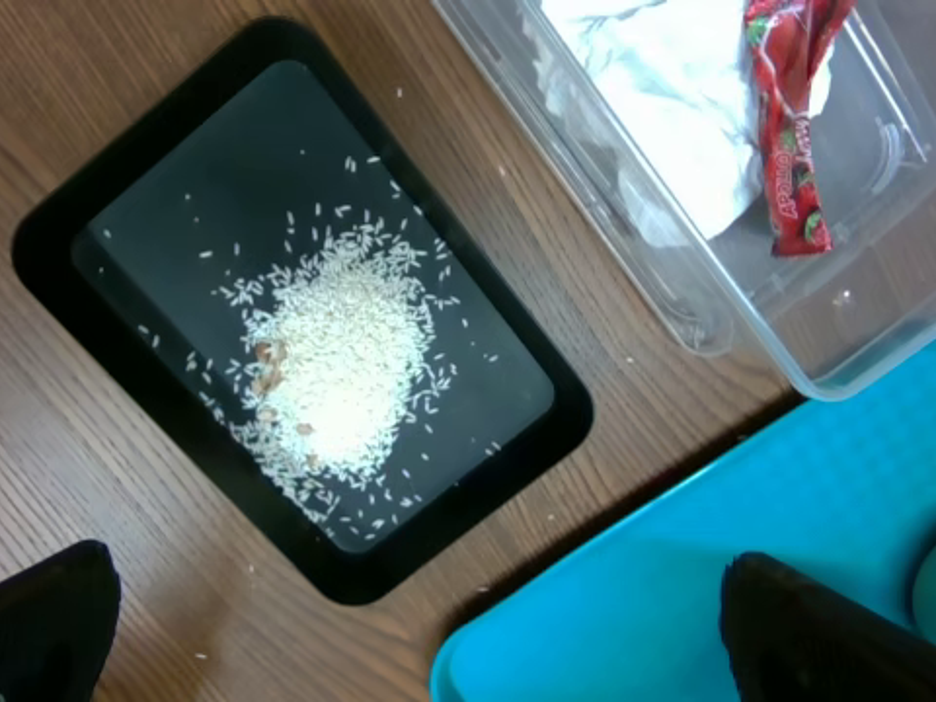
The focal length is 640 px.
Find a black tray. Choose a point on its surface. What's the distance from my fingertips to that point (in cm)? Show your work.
Where the fingertips would meet: pixel (417, 577), depth ≈ 9.5 cm
Black tray: pixel (53, 233), depth ≈ 34.0 cm
Forward = object depth − fingertip depth = 34.0 − 9.5 = 24.5 cm
Right of the fingertips ≈ -19.9 cm
Down from the fingertips ≈ -9.9 cm
Total distance = √(forward² + right² + down²) = √(24.5² + (-19.9)² + (-9.9)²) = 33.1 cm
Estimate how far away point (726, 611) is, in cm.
9.6
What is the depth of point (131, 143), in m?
0.334
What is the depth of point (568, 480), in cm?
39.6
